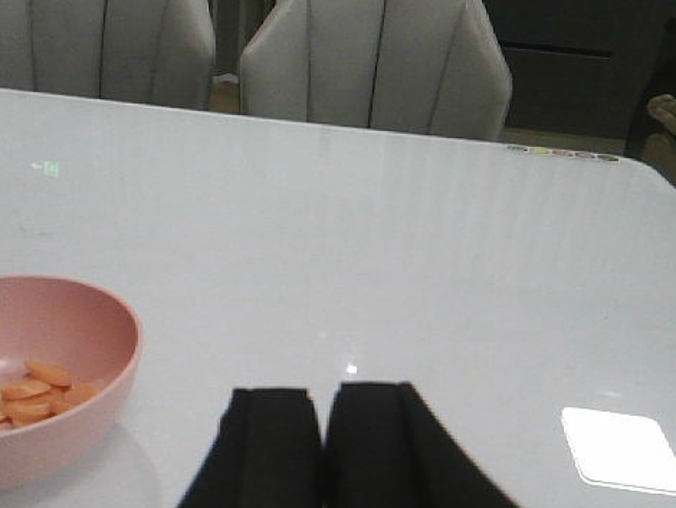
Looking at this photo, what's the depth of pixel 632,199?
77.3 centimetres.
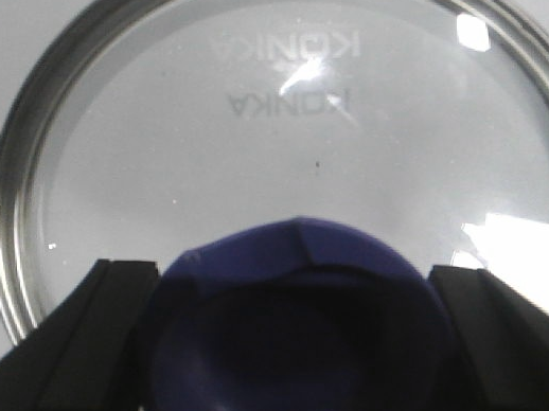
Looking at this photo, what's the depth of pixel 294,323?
9.4 centimetres.
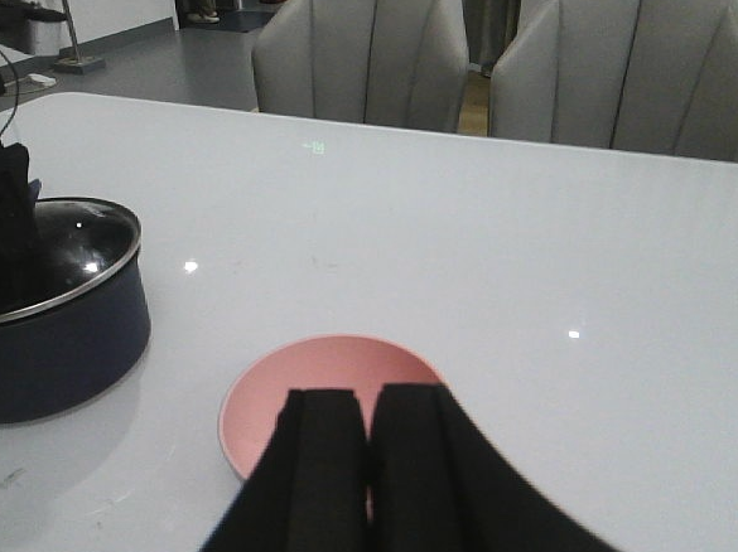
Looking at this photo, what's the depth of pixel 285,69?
137.3 centimetres.
